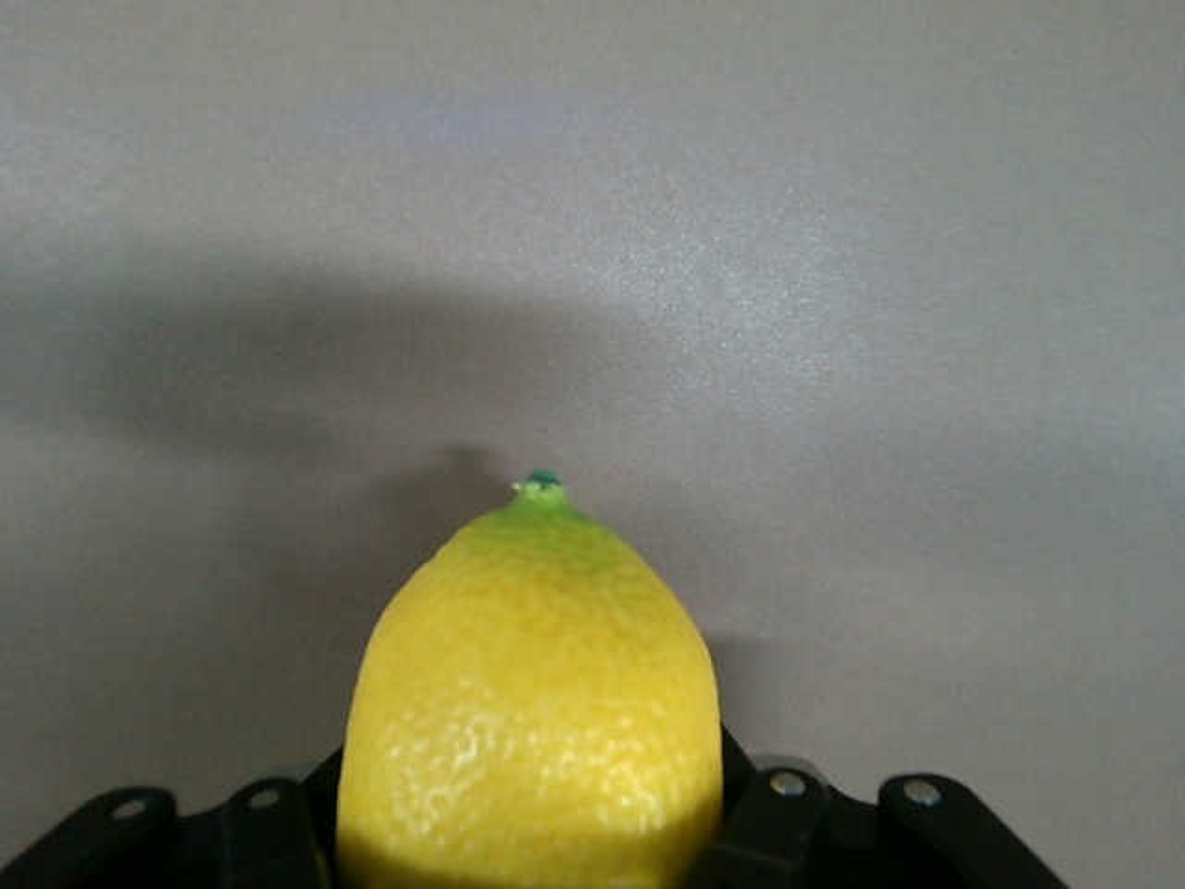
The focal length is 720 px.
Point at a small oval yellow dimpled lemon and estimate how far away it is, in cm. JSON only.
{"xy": [532, 736], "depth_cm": 8.9}
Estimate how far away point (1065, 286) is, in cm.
15.6
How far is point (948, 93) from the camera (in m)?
0.146
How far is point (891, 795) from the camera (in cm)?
10.2
